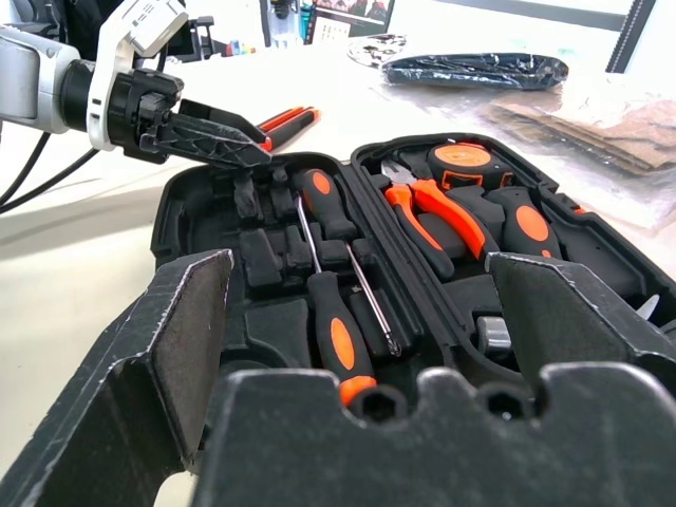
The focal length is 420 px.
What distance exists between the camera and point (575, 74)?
0.573m

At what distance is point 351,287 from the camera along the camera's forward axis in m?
0.245

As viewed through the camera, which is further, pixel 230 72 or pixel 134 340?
pixel 230 72

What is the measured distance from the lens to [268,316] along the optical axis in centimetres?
22.4

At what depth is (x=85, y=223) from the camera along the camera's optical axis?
33.3 centimetres

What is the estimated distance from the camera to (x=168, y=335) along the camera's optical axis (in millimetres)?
63

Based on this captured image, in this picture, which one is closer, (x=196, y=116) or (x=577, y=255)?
(x=577, y=255)

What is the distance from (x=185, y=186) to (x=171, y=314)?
0.259 m

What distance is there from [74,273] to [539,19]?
90.1cm

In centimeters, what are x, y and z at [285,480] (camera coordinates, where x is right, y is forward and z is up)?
(-0.5, 4.1, -2.3)

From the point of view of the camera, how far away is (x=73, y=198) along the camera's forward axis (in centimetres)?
36.3

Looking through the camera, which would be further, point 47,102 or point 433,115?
point 433,115

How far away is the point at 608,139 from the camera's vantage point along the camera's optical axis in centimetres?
40.9

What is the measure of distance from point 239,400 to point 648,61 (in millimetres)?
919

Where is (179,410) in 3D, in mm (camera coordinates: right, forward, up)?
(-24, 65, -25)

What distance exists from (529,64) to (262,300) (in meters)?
0.462

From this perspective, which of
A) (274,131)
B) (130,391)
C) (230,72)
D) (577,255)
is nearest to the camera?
(130,391)

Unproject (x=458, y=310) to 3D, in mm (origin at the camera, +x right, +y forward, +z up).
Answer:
(65, 212, -31)

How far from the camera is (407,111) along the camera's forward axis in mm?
520

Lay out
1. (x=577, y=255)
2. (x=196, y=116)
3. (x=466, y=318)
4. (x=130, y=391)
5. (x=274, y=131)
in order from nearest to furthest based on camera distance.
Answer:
(x=130, y=391) < (x=466, y=318) < (x=577, y=255) < (x=196, y=116) < (x=274, y=131)

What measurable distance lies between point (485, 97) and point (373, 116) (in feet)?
0.477

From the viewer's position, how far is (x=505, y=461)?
1.66 inches

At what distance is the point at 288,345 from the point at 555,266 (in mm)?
152
